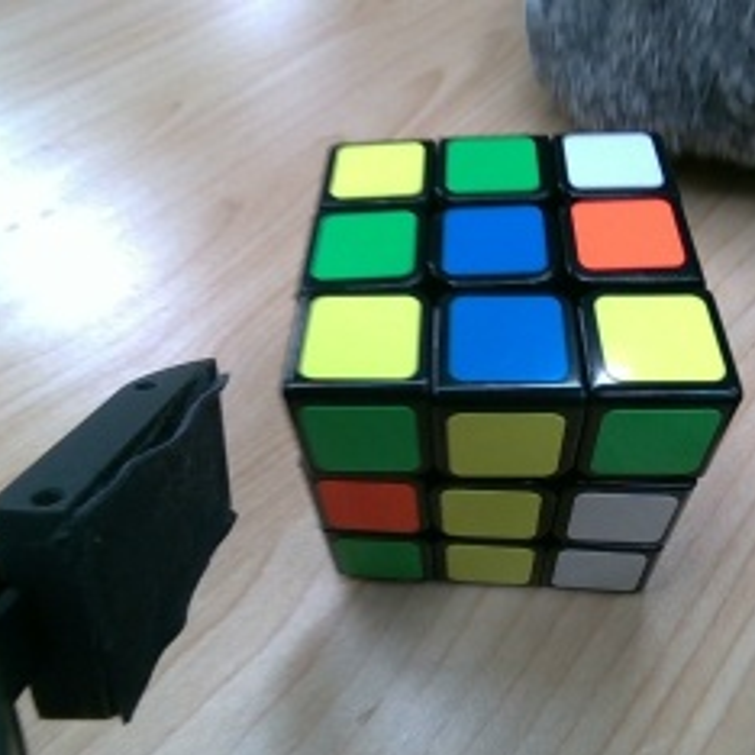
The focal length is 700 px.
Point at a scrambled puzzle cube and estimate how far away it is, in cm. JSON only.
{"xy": [514, 379], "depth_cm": 7.5}
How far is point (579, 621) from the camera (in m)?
0.122
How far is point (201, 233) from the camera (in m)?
0.197
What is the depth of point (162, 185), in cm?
21.3
